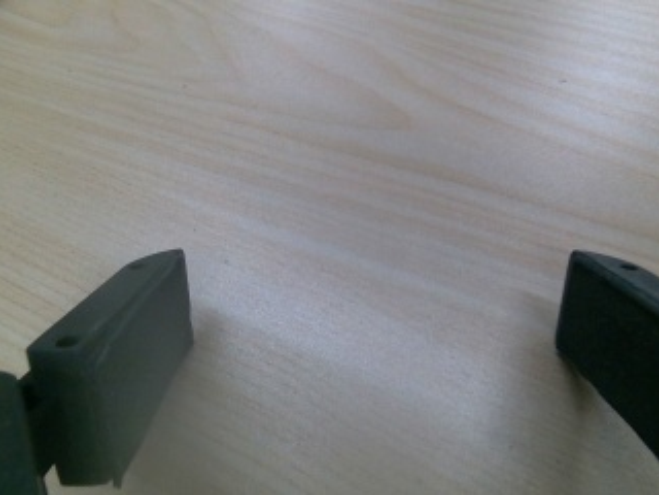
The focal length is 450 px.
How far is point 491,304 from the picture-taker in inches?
4.11

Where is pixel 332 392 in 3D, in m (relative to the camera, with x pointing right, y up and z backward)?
(0.001, -0.031, -0.095)

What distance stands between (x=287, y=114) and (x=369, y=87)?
2.7 cm

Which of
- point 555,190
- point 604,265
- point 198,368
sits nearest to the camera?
point 604,265

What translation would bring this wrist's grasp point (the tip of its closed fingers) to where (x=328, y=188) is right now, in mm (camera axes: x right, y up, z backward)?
(-10, 22, -8)

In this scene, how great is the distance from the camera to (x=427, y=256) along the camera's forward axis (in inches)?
4.34

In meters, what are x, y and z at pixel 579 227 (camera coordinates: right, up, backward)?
(0.064, 0.005, -0.114)

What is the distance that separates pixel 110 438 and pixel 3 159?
0.338 feet

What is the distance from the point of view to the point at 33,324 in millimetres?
103

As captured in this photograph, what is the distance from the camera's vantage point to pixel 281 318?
4.07 inches

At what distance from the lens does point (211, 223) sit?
0.12 metres

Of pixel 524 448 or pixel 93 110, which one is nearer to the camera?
pixel 524 448

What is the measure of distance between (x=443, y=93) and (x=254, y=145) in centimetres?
6.0

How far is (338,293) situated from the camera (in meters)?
0.11

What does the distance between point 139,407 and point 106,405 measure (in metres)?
0.01

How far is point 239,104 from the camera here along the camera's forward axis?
13.6 centimetres

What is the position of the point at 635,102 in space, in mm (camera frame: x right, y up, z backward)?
(93, 44, -134)

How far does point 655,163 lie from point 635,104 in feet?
0.07

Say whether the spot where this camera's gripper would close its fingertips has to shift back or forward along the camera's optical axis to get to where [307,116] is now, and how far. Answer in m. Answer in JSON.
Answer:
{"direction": "forward", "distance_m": 0.021}

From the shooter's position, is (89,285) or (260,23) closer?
(89,285)

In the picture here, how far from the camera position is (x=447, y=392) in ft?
0.31

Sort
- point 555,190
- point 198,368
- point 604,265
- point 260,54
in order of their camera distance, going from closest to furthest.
point 604,265
point 198,368
point 555,190
point 260,54

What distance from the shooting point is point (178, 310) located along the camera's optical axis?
0.09 m

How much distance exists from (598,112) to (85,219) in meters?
0.15

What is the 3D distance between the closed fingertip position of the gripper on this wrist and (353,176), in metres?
0.03

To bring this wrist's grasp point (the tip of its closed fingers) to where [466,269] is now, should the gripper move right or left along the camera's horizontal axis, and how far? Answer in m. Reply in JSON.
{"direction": "right", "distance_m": 0.024}
